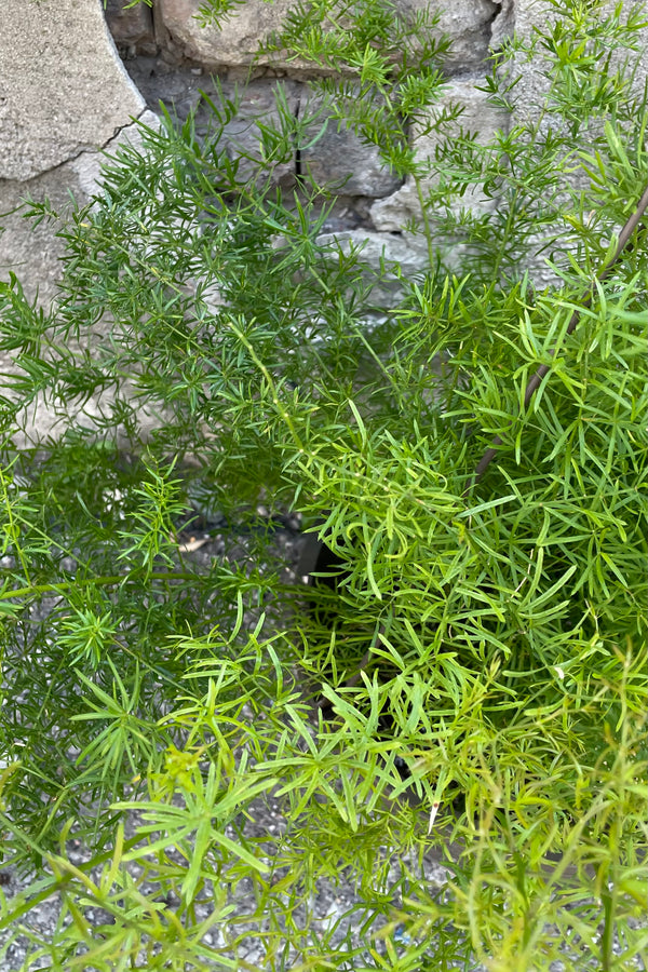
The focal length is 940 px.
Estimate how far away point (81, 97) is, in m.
1.13
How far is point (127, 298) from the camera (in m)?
0.96
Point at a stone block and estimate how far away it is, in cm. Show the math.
Pixel: (427, 148)
Endpoints: (389, 231), (486, 95)
Size in pixels = sqrt((486 - 389)^2 + (231 - 95)^2) = 167 px
Actual size ≈ 20.0 cm
Distance from the camera = focal length * actual size / size in pixels = 940 * 20.0 / 167 = 112.6 cm
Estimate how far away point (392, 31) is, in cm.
107.0
